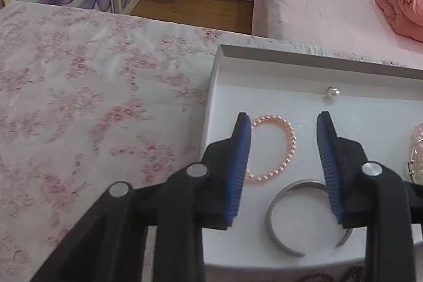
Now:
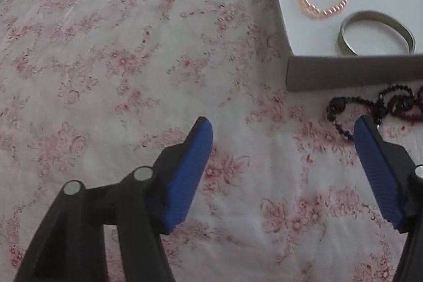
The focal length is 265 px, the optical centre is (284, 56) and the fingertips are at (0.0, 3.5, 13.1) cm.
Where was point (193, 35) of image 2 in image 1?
[119, 181]
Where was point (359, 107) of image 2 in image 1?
out of view
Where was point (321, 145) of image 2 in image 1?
out of view
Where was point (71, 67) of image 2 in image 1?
[12, 174]
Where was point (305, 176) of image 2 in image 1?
out of view
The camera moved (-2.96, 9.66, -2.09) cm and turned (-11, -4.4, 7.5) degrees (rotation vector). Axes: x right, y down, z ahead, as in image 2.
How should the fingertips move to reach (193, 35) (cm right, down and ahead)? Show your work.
Match in image 1: (119, 181)
Lens distortion: too large to triangulate
Estimated depth ≈ 20.6 cm
Right of the camera ≈ -7.3 cm
Down from the camera ≈ -1.7 cm
From the fingertips = (right, down, depth) - fingertips = (-7.3, -1.7, 20.6) - (0.0, 3.5, 13.1) = (-7.3, -5.2, 7.5) cm
Between the fingers? no
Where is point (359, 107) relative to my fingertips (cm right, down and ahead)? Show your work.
Match in image 1: out of view, so can't triangulate
Estimated depth ≈ 17.2 cm
Right of the camera ≈ 5.1 cm
Down from the camera ≈ 3.5 cm
From the fingertips = (right, down, depth) - fingertips = (5.1, 3.5, 17.2) - (0.0, 3.5, 13.1) = (5.1, 0.0, 4.1) cm
Between the fingers? no
